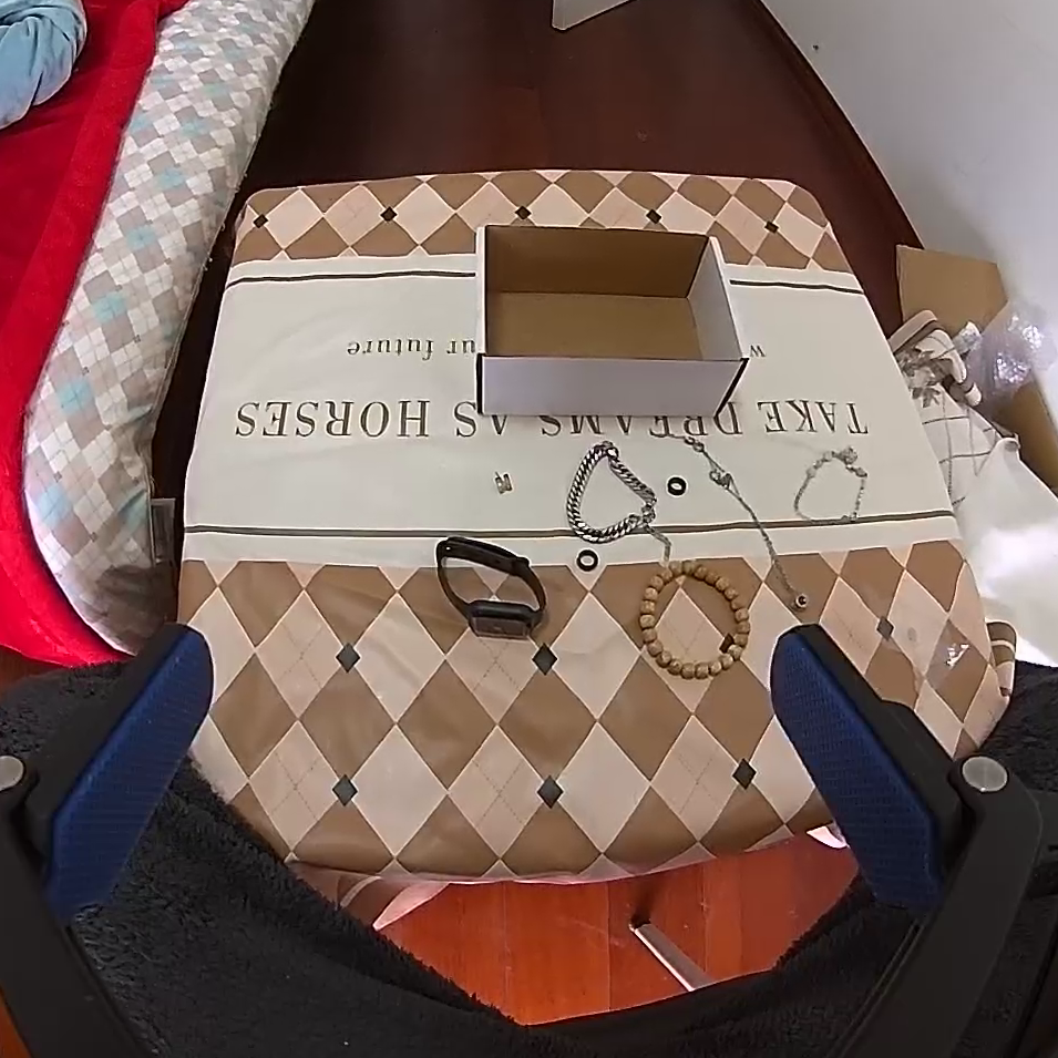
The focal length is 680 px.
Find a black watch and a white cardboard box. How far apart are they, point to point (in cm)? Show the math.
Black watch: at (492, 619), depth ≈ 39.0 cm
White cardboard box: at (591, 320), depth ≈ 53.3 cm
Difference in the image plane ≈ 21.4 cm
Depth difference = 53.3 - 39.0 = 14.3 cm
Straight-line distance = √(difference in the image plane² + depth difference²) = √(21.4² + 14.3²) = 25.7 cm
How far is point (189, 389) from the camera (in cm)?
59.9
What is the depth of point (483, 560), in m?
0.43
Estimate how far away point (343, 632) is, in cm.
40.7
